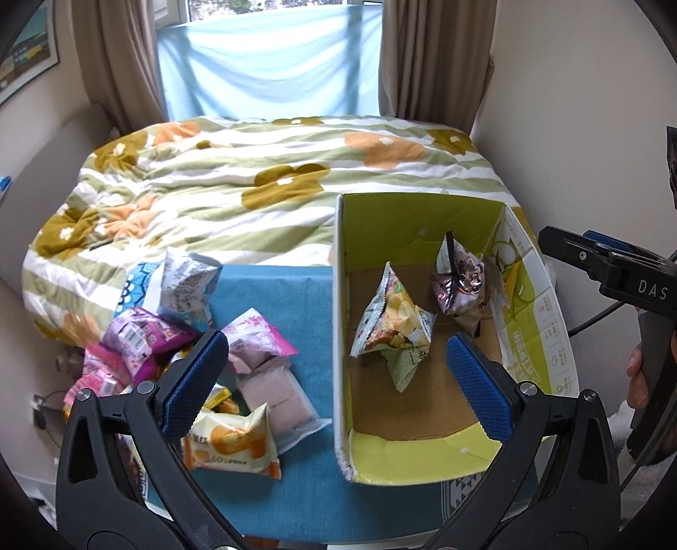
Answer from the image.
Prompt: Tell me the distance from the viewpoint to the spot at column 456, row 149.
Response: 0.936 metres

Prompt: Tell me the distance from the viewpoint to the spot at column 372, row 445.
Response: 0.218 metres

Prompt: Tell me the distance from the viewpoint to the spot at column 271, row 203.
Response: 0.715 metres

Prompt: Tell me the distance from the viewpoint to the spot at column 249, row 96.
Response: 1.156 metres

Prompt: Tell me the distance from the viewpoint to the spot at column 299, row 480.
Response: 0.218 metres

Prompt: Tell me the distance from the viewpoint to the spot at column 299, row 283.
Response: 0.379 metres

